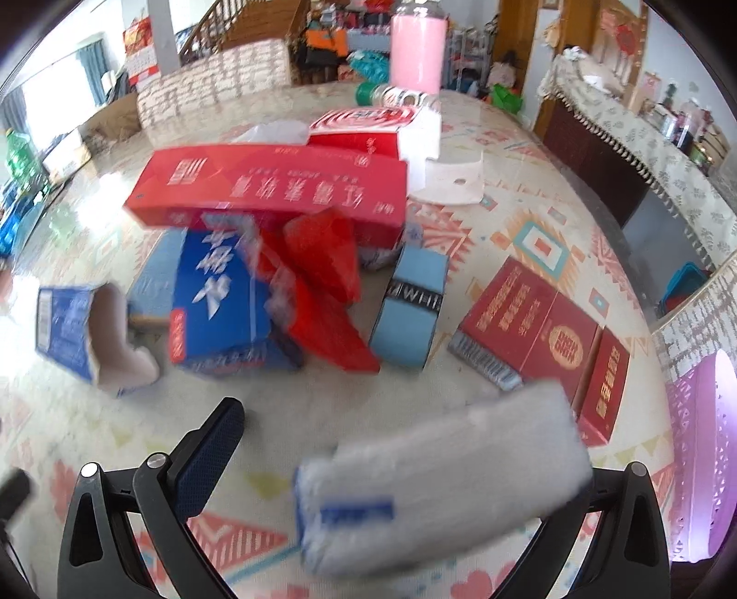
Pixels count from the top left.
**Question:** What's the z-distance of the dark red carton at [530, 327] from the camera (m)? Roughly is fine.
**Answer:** 0.11

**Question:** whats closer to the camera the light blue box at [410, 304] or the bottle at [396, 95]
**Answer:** light blue box

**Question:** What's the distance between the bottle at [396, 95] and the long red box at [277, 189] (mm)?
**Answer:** 269

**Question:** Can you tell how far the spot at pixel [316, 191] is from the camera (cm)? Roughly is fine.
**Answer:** 11

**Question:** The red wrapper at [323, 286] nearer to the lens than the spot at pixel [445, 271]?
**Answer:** Yes

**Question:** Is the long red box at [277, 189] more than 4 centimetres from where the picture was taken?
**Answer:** Yes

